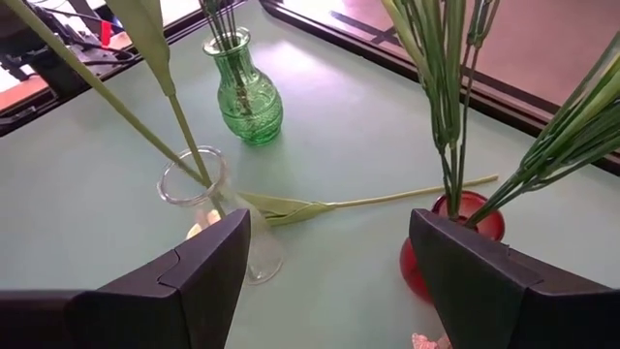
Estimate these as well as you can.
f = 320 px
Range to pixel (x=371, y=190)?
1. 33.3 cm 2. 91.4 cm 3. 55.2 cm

1. 33.3 cm

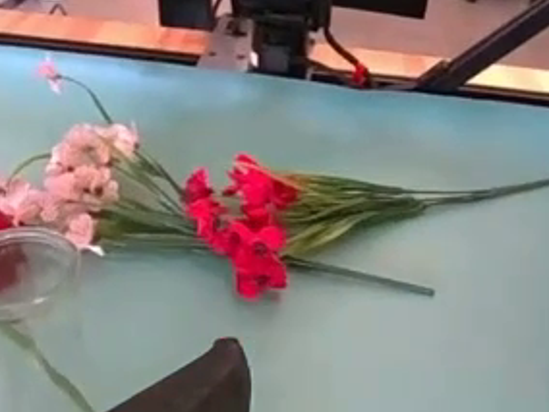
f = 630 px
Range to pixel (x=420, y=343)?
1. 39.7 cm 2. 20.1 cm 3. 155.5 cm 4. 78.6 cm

1. 39.7 cm

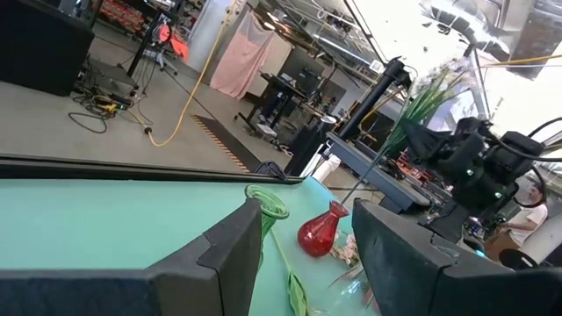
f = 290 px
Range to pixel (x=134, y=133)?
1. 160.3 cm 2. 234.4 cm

2. 234.4 cm

